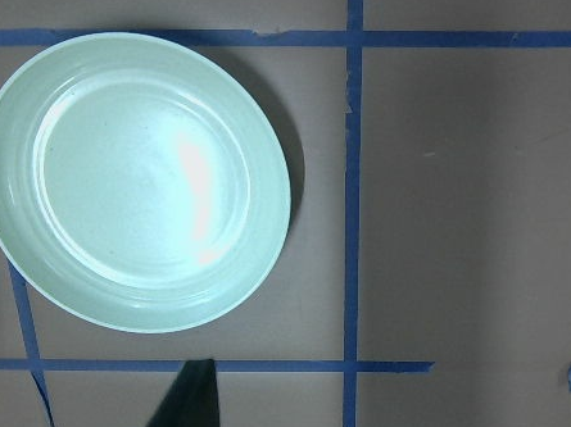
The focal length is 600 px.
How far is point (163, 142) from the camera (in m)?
0.389
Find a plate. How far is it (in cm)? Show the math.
Position in the image: (132, 176)
Edge pixels: (134, 33), (134, 331)
Size in pixels = 331 - 33 = 298 px
Real size: about 19.5 cm
Depth = focal length * real size / size in pixels = 600 * 19.5 / 298 = 39.3 cm
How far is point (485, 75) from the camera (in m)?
0.379
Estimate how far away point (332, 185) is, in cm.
40.3
